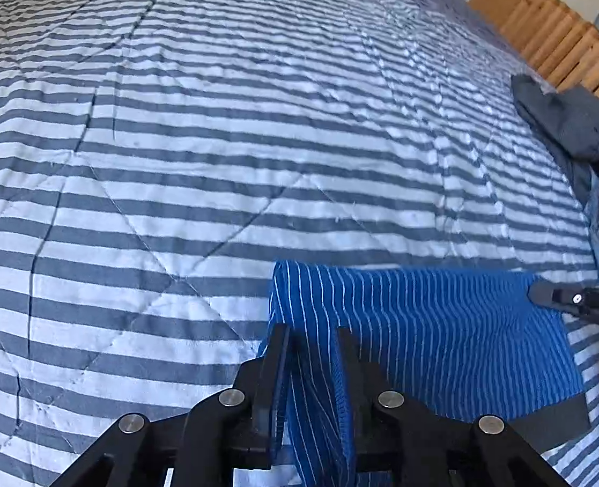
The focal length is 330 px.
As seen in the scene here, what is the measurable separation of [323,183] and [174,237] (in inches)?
3.93

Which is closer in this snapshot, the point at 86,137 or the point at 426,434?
the point at 426,434

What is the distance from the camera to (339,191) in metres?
0.213

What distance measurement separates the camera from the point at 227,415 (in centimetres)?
6.9

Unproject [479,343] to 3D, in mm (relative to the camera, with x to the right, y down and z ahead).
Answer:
(96, 54, 153)

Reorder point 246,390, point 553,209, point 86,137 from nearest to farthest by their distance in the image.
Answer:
point 246,390
point 86,137
point 553,209

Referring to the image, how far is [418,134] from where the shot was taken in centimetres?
27.0

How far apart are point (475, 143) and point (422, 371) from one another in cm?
26.5

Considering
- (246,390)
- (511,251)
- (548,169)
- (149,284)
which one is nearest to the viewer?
(246,390)

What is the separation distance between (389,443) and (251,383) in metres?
0.041

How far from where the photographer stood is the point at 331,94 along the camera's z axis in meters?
0.264

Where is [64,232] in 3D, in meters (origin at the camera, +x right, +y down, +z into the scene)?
(-0.128, -0.006, 0.146)

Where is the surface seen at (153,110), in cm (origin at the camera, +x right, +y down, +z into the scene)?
(-10.2, -9.3, 20.1)

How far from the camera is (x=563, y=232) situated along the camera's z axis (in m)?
0.290

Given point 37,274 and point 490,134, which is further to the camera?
point 490,134

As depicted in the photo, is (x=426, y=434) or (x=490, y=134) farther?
(x=490, y=134)

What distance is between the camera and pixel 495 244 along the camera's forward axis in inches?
9.35

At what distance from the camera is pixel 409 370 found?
5.32 inches

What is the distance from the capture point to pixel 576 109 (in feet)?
1.080

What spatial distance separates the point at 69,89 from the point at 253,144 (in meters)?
0.158

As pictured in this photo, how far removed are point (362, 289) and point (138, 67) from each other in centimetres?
23.9

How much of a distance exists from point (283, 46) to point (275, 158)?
0.157 m

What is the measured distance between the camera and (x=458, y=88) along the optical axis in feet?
1.180
